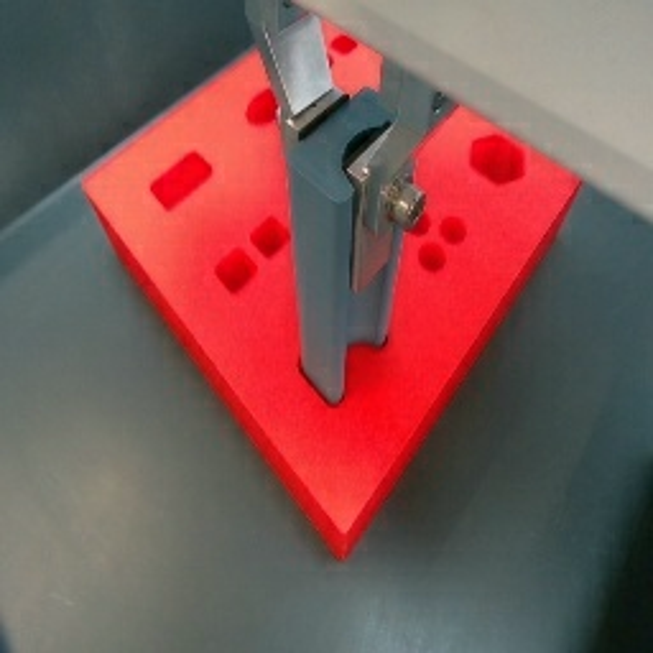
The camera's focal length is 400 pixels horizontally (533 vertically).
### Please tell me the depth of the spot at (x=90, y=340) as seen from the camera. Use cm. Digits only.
25.3

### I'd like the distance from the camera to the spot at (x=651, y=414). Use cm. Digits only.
22.3

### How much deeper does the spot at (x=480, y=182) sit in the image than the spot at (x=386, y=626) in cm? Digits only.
5.2

